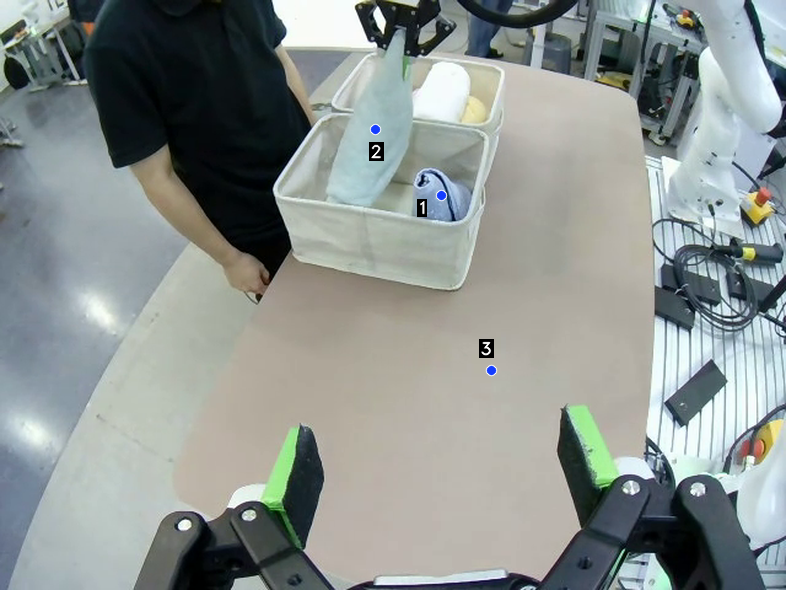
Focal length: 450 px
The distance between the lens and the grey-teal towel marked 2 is 55.3 cm.
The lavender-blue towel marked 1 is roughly 6.1 cm across.
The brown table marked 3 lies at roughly 59.1 cm from the camera.
